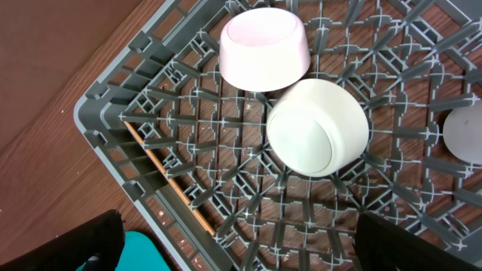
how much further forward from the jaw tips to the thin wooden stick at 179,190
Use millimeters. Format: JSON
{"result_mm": 248}
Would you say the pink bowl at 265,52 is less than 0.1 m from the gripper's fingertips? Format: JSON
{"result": false}
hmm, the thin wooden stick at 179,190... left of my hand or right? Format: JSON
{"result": "left"}
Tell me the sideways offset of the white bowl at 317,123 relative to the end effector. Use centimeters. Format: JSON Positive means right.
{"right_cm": 7.9}
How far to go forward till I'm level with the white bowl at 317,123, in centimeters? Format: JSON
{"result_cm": 15.9}
